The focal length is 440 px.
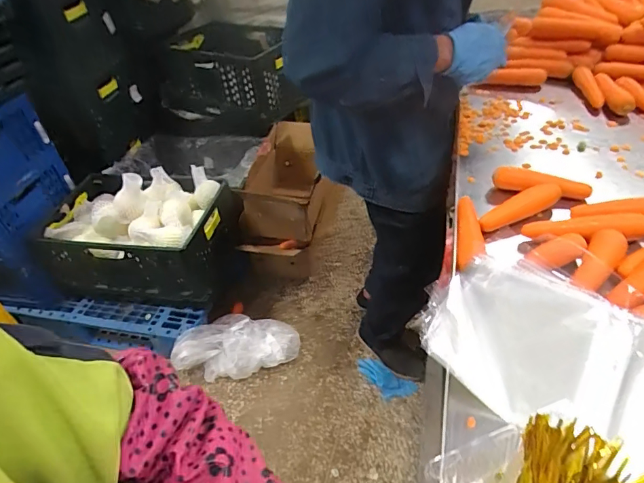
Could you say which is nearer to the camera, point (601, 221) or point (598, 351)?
point (598, 351)

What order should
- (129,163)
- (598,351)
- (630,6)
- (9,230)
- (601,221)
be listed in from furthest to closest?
(129,163)
(9,230)
(630,6)
(601,221)
(598,351)

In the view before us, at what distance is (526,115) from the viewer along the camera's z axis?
97.7 cm

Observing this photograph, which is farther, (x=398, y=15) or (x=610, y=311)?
(x=398, y=15)

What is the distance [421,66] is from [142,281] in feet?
3.855

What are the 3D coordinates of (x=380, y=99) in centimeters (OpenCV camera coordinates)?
(9.9, -24.2, 75.6)

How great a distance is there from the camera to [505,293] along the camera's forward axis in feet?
1.930

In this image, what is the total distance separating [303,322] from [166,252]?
1.845ft

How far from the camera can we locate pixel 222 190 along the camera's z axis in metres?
1.501

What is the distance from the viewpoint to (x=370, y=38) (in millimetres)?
668

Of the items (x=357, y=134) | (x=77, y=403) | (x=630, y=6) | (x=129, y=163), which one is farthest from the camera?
(x=129, y=163)

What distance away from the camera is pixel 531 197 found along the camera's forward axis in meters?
0.718

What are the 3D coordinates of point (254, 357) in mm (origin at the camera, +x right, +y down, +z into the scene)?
(-222, 383, 1470)

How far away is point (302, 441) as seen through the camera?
4.415 ft

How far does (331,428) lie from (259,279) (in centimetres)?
63.5

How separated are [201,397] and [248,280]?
1.404 meters

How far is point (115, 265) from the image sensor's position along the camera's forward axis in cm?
145.3

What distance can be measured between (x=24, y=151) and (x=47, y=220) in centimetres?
23.1

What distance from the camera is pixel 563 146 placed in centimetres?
88.7

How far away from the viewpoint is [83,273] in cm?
152.2

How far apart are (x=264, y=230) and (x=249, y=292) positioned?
0.298 meters

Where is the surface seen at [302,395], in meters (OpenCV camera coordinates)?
(-0.062, 0.501, 1.449)

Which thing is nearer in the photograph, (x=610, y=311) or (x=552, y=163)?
(x=610, y=311)
